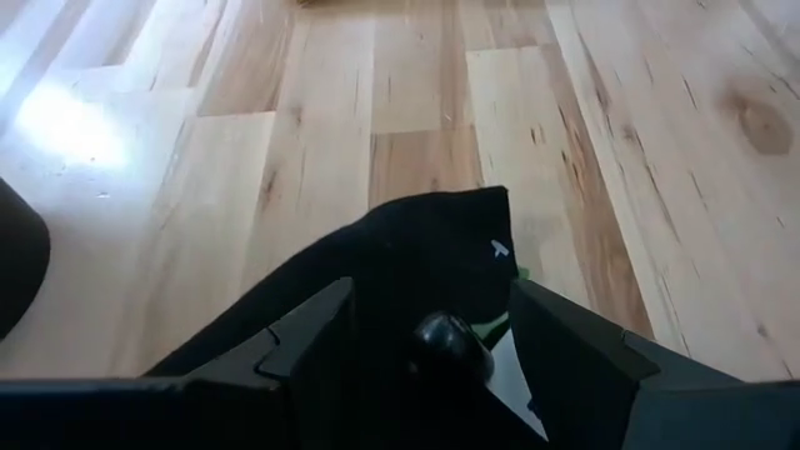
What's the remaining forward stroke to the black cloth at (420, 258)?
0.9 in
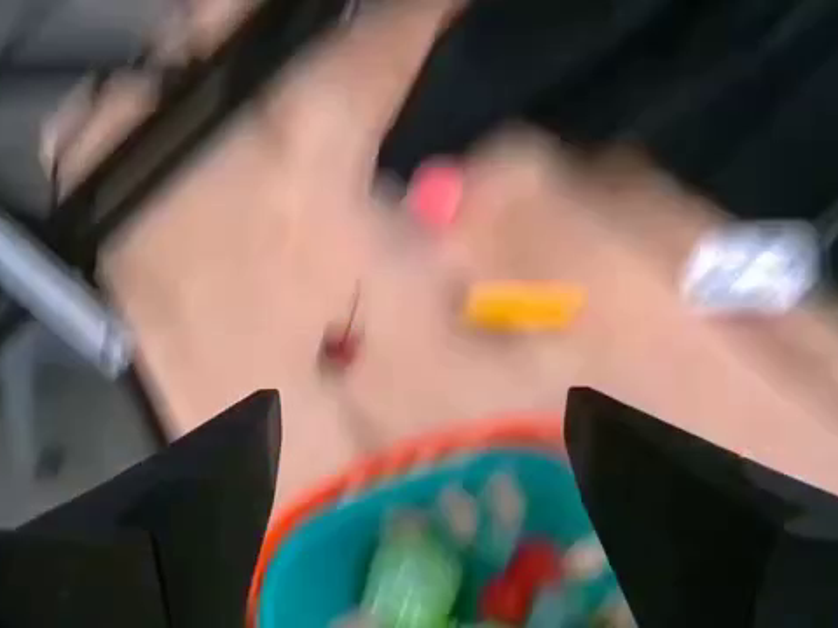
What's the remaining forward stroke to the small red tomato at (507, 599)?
4.6 in
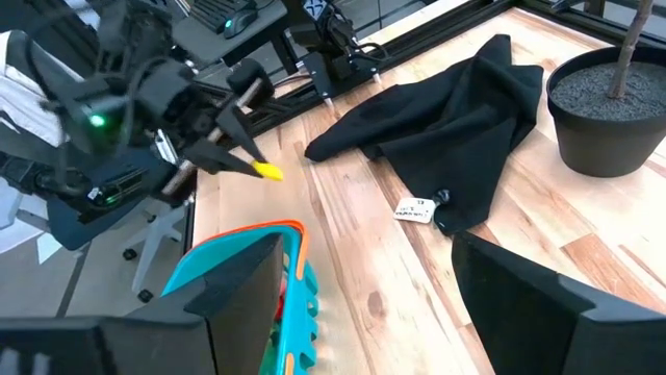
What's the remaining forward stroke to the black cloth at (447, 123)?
15.2 in
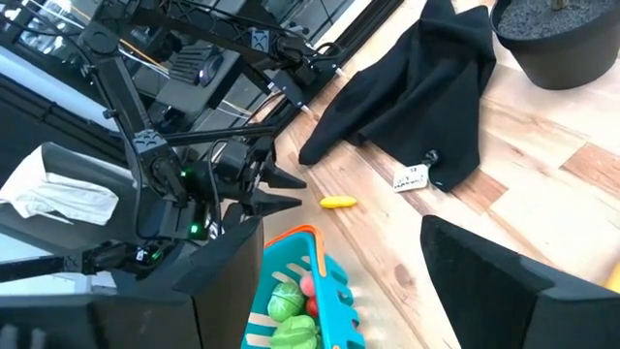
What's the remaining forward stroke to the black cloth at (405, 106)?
14.5 in
